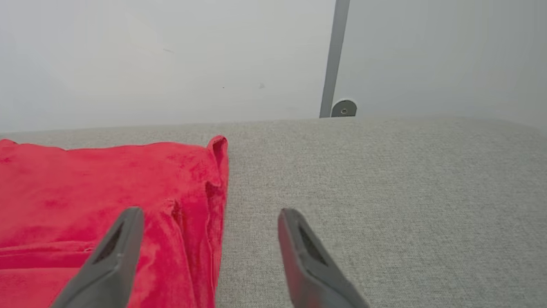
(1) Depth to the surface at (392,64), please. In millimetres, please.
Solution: 621 mm
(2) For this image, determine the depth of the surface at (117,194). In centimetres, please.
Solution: 24.7 cm
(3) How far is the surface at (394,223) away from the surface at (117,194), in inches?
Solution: 8.0 in
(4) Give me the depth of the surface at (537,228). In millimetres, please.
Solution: 267 mm
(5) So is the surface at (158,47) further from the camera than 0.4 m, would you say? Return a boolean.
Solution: True
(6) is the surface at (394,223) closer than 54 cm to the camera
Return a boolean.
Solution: True
